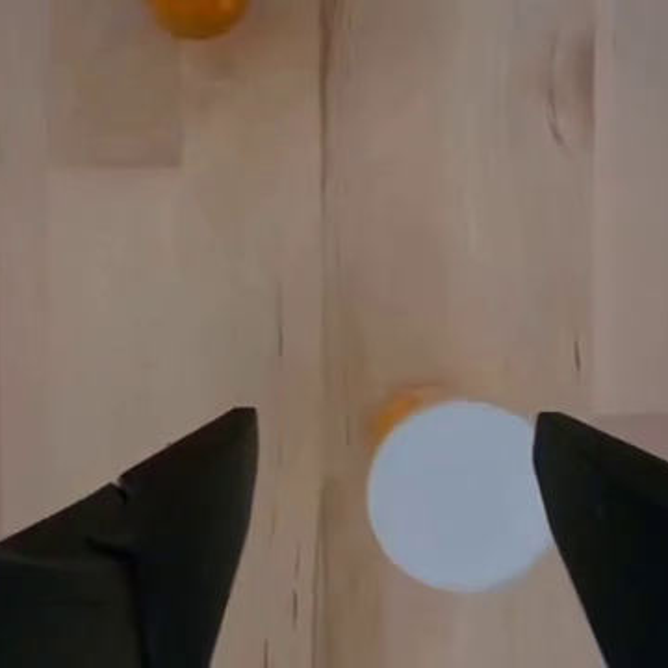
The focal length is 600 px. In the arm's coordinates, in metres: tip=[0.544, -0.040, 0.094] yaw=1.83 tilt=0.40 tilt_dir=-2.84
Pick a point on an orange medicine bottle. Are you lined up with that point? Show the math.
Orange medicine bottle: pixel (457, 492)
Where the gripper would land: (400, 430)
Error right in the image ≈ 0.013 m
Error up in the image ≈ -0.015 m
Image right, in the arm's axes = (cos(yaw), sin(yaw)) = (cos(1.83), sin(1.83)) = (-0.256, 0.967)
Image up, in the arm's axes = (-sin(yaw), cos(yaw)) = (-0.967, -0.256)
Move = error right * image right + error up * image up = 0.013 * (-0.256, 0.967) + (-0.015) * (-0.967, -0.256) = (0.011, 0.016) m
New position = tip + move = (0.544, -0.040) + (0.011, 0.016) = (0.555, -0.024) m
Distance to move = sqrt(0.011^2 + 0.016^2) = 0.019 m
Lined up (within 0.02 m)? 0.019 < 0.02, so yes
